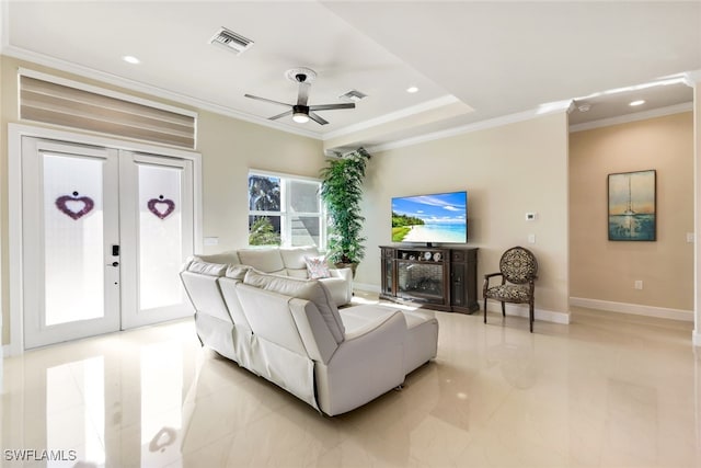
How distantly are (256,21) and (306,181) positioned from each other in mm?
3396

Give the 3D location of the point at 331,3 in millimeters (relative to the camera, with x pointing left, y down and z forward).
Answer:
(133, -1598, 2207)

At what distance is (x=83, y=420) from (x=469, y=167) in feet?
17.0

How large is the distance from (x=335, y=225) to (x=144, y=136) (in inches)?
128

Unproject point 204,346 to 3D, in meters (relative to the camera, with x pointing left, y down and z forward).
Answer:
(1.59, 1.22, 3.45)

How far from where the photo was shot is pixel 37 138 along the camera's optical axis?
340cm

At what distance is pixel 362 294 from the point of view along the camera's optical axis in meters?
6.02

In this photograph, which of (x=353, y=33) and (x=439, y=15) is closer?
(x=439, y=15)

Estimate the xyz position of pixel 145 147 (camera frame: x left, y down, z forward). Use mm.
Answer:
(2642, -1113, 4086)

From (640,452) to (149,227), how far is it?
16.8 feet

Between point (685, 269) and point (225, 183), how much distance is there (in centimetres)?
652

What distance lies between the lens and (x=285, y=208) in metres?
5.79

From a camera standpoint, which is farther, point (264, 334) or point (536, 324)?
point (536, 324)

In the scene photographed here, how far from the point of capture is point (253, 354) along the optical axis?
2.58m

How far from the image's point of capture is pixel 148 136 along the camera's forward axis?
13.6 ft

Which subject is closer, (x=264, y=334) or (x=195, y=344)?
(x=264, y=334)

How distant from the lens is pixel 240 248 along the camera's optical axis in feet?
16.6

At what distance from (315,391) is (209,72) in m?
3.63

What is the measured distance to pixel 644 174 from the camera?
4.44m

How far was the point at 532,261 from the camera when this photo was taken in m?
4.20

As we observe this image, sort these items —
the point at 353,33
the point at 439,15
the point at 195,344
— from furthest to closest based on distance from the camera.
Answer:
the point at 195,344 → the point at 353,33 → the point at 439,15

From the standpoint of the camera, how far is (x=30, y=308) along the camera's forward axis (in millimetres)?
3367

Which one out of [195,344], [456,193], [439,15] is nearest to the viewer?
[439,15]
